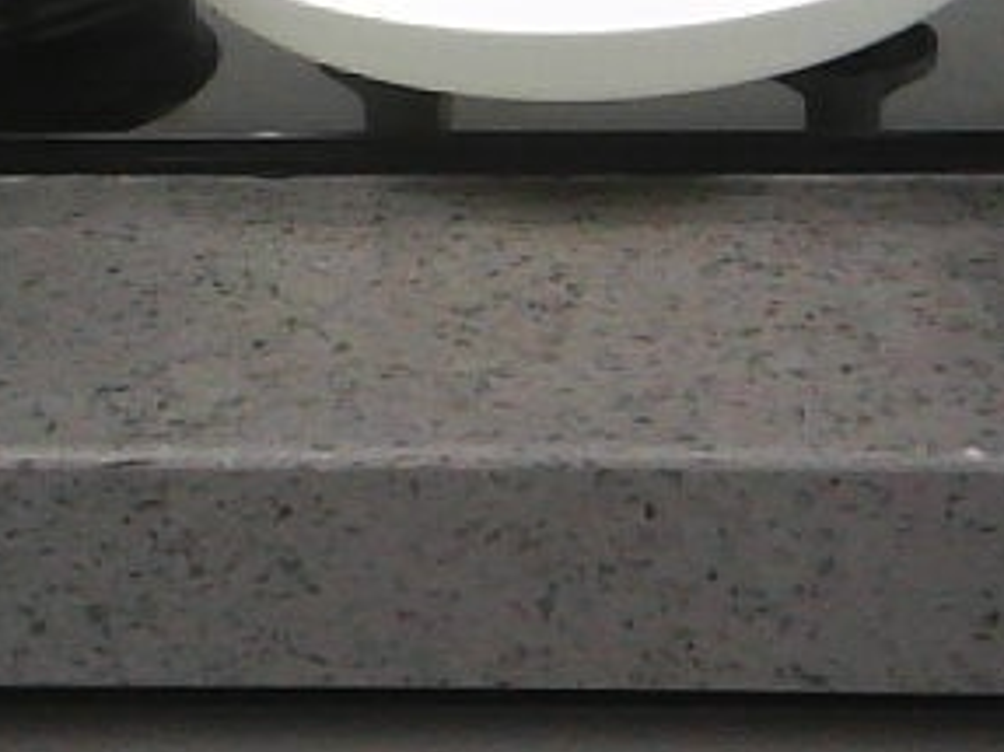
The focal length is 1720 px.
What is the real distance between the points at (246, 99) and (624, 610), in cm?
65.8
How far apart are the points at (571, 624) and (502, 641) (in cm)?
1.0
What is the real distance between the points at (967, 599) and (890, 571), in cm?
1.2
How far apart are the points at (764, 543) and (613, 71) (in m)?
0.072
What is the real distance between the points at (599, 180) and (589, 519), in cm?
8.8
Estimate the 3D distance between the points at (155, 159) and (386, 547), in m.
0.105
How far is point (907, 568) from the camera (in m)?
0.237
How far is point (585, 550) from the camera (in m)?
0.237
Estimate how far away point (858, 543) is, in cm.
23.5
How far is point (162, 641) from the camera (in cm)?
24.4
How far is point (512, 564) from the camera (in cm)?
23.8
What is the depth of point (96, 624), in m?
0.243
